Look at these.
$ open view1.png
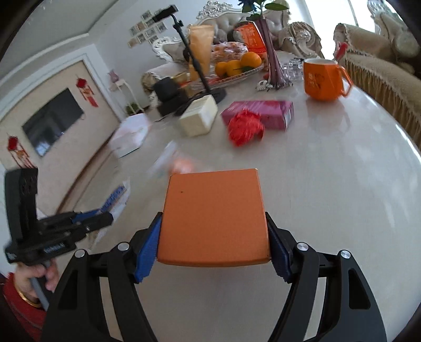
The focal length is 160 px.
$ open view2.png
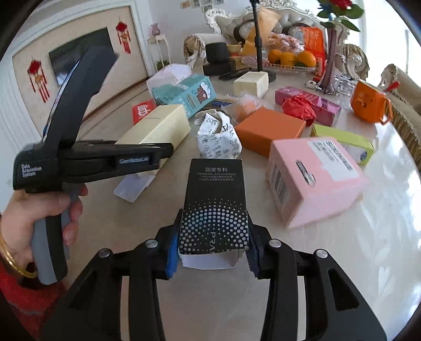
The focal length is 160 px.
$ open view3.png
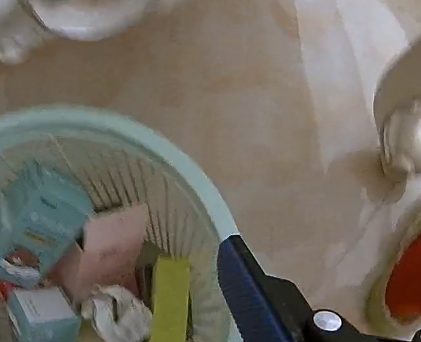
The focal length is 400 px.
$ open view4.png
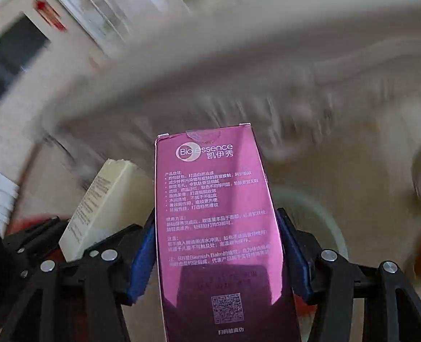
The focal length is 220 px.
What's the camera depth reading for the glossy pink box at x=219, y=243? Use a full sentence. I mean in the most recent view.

From where the picture was taken, the glossy pink box at x=219, y=243 is about 94 millimeters away.

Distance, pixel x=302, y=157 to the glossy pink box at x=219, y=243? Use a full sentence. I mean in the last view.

The estimated distance from the glossy pink box at x=219, y=243 to pixel x=302, y=157 is 517 millimeters.

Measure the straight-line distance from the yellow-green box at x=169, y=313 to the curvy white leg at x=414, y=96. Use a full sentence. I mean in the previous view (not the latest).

A string stretched from the yellow-green box at x=169, y=313 to the curvy white leg at x=414, y=96 would measure 285 millimeters.

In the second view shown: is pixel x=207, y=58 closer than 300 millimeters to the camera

no

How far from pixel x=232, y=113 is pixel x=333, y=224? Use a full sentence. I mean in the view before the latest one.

In the real scene, pixel x=333, y=224 and pixel x=232, y=113 are separated by 185 millimeters, point to point.

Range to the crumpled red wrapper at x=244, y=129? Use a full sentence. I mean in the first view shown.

Seen from the camera, the crumpled red wrapper at x=244, y=129 lies at a depth of 216 millimeters.

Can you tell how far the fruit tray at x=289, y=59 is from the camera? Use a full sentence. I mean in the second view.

The image puts the fruit tray at x=289, y=59 at a depth of 407 millimeters.

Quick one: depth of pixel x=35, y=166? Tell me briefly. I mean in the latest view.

The depth at pixel x=35, y=166 is 1941 millimeters.

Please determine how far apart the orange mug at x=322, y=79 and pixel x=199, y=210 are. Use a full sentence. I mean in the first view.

The vector from the orange mug at x=322, y=79 to pixel x=199, y=210 has a length of 308 millimeters.

